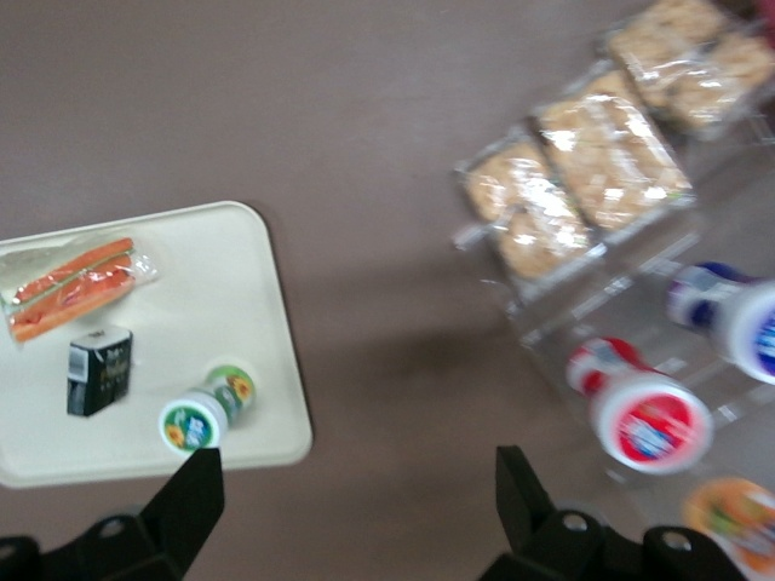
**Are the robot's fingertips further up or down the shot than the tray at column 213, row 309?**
down

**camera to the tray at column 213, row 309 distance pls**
approx. 454 millimetres

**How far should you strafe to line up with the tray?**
166 millimetres to the left

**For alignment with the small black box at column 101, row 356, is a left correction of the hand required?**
yes

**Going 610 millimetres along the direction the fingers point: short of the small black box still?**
no

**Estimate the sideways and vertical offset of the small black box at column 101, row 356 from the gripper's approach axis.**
262 millimetres to the left; 42 millimetres down

